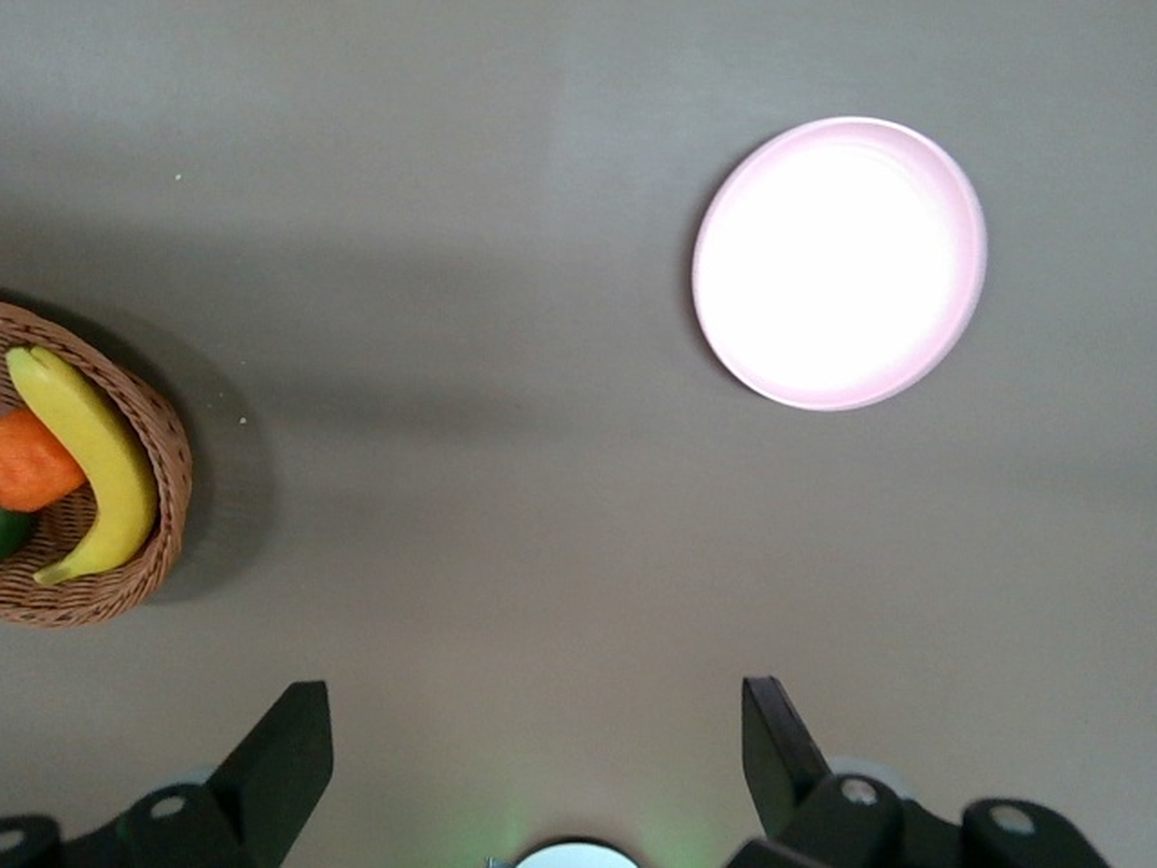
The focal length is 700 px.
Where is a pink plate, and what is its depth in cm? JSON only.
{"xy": [841, 248], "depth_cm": 48.9}
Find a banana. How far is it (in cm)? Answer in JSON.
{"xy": [69, 405], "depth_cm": 45.8}
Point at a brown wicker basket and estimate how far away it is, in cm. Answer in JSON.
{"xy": [94, 597], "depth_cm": 52.8}
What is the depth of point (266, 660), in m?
0.609
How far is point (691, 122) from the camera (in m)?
0.470
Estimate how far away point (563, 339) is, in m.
0.518
